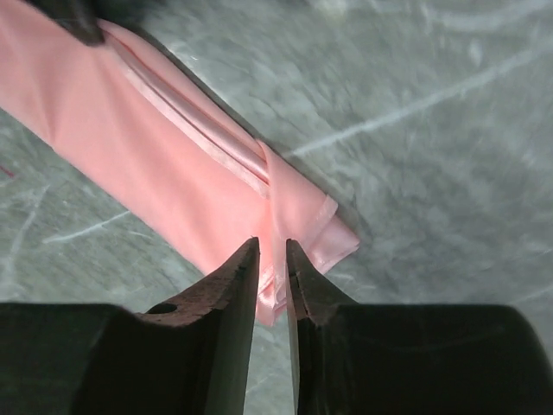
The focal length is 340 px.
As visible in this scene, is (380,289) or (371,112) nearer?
(371,112)

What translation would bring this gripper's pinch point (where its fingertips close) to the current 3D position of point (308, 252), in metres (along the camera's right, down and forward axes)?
(0.020, 0.008, 0.042)

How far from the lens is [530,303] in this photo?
0.624 feet

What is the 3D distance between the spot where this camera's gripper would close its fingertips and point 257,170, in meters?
0.056

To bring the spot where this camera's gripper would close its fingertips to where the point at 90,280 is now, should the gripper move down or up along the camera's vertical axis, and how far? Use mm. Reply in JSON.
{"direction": "down", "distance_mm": 38}

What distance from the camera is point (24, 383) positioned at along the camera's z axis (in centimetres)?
3.0

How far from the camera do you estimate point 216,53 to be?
7.06 inches

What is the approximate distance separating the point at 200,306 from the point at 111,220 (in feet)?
0.600

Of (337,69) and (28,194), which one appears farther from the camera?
(28,194)

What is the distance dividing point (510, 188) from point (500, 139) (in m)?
0.026

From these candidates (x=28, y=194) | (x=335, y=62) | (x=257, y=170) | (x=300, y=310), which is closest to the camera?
(x=300, y=310)

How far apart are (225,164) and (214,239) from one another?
1.84 inches

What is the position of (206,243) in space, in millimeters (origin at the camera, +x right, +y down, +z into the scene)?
(-47, 23, 206)

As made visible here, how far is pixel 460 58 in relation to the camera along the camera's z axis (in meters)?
0.157

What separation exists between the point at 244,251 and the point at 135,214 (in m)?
0.129

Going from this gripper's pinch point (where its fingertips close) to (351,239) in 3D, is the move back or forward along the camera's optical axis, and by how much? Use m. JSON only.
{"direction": "forward", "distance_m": 0.042}

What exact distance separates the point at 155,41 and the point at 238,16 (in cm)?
4.9

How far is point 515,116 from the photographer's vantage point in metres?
0.161

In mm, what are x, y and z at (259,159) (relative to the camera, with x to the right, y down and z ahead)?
(-13, -26, 189)

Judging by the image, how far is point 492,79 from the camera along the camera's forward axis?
158mm

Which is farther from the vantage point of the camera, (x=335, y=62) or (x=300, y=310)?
(x=335, y=62)

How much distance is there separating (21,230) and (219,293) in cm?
24.3

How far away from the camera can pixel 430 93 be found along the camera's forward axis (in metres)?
0.165

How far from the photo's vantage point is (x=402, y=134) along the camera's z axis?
0.174 m

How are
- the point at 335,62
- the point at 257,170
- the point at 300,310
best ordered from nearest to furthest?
the point at 300,310
the point at 335,62
the point at 257,170

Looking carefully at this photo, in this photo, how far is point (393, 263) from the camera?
199 millimetres

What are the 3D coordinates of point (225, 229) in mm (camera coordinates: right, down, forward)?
(-35, 14, 204)
